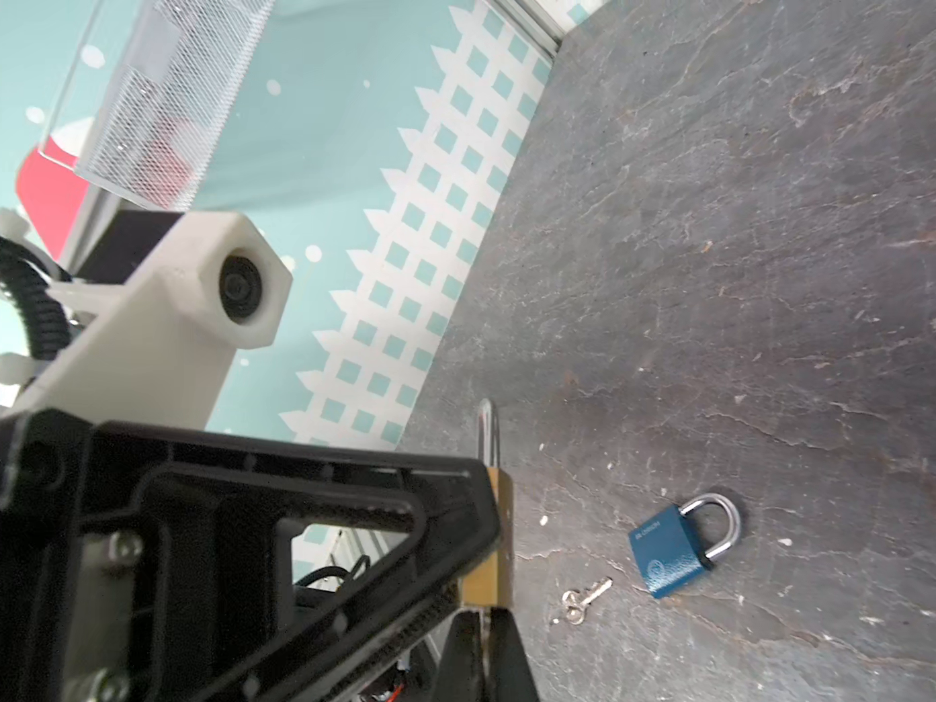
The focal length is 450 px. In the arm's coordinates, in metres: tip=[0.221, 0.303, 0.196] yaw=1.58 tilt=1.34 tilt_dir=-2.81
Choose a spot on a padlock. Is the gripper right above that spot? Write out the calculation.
Padlock: at (668, 552)
Going straight down, the gripper lands at: (480, 643)
Gap right in the image: about -0.050 m (measured parallel to the ground, though from here the point appears right of the landing spot)
Gap up in the image: about 0.072 m
Image right, in the arm's axes = (cos(yaw), sin(yaw)) = (cos(1.58), sin(1.58)) = (-0.009, 1.000)
Image up, in the arm's axes = (-sin(yaw), cos(yaw)) = (-1.000, -0.009)
Move = gap right * image right + gap up * image up = -0.050 * (-0.009, 1.000) + 0.072 * (-1.000, -0.009) = (-0.072, -0.051) m
Target = tip + move = (0.221, 0.303) + (-0.072, -0.051) = (0.149, 0.252) m
Length of the move = sqrt((-0.072)^2 + (-0.051)^2) = 0.088 m
Lined up (within 0.02 m)? 0.088 >= 0.02, so no
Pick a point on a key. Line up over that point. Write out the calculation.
Key: at (574, 602)
Going straight down, the gripper lands at: (480, 643)
Gap right in the image: about -0.135 m (measured parallel to the ground, though from here the point appears right of the landing spot)
Gap up in the image: about 0.070 m
Image right, in the arm's axes = (cos(yaw), sin(yaw)) = (cos(1.58), sin(1.58)) = (-0.009, 1.000)
Image up, in the arm's axes = (-sin(yaw), cos(yaw)) = (-1.000, -0.009)
Move = gap right * image right + gap up * image up = -0.135 * (-0.009, 1.000) + 0.070 * (-1.000, -0.009) = (-0.069, -0.136) m
Target = tip + move = (0.221, 0.303) + (-0.069, -0.136) = (0.152, 0.167) m
Length of the move = sqrt((-0.069)^2 + (-0.136)^2) = 0.153 m
Lined up already (within 0.02 m)? 0.153 >= 0.02, so no
